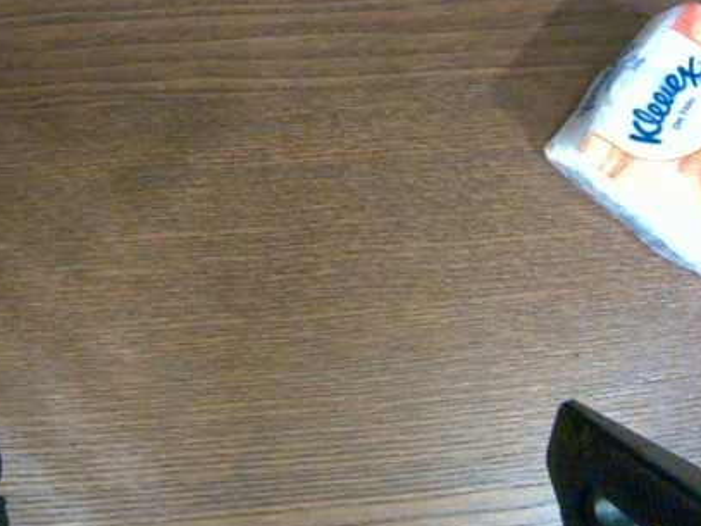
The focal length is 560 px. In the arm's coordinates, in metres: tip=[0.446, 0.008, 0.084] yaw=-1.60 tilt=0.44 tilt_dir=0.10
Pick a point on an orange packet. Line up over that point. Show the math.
Orange packet: at (691, 142)
Where the gripper would land: (291, 337)
Error right in the picture ≈ 0.108 m
Error up in the picture ≈ 0.060 m
Picture right, in the arm's axes = (cos(yaw), sin(yaw)) = (cos(-1.60), sin(-1.60)) = (-0.029, -1.000)
Picture up, in the arm's axes = (-sin(yaw), cos(yaw)) = (1.000, -0.029)
Move = error right × picture right + error up × picture up = 0.108 × (-0.029, -1.000) + 0.060 × (1.000, -0.029) = (0.057, -0.110) m
Goal = tip + move = (0.446, 0.008) + (0.057, -0.110) = (0.503, -0.102) m
Distance to move = √(0.057² + (-0.110)²) = 0.124 m
Lined up before moving (within 0.02 m)? 0.124 ≥ 0.02, so no
